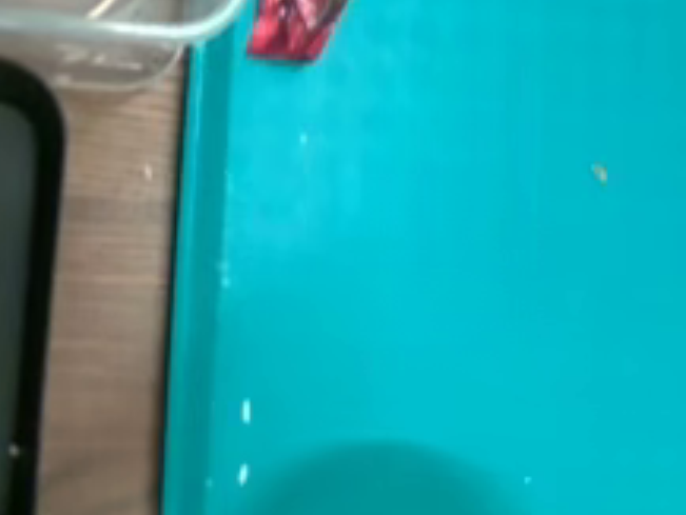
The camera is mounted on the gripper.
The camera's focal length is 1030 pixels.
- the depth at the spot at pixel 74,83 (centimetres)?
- About 36cm.
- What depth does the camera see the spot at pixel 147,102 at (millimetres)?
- About 368mm.
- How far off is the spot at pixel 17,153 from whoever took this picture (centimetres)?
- About 36cm.
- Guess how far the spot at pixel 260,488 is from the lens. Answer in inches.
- About 15in.
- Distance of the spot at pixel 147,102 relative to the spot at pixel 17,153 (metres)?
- About 0.05m.
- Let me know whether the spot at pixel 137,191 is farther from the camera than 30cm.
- Yes.
